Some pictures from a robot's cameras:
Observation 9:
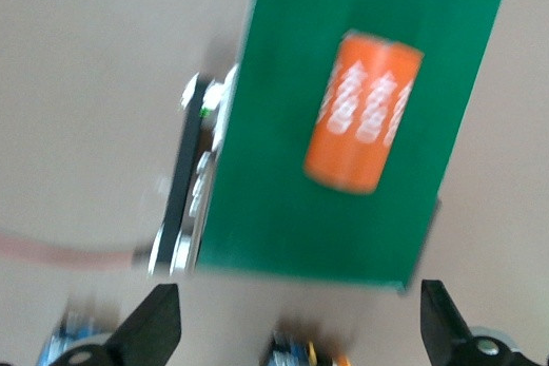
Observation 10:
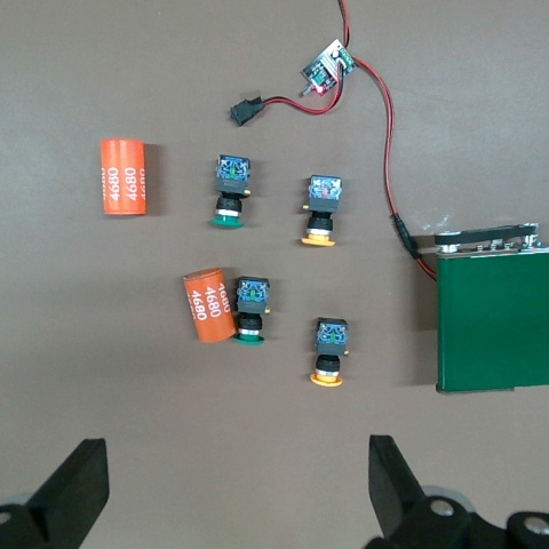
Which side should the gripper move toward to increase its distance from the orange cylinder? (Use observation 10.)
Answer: right
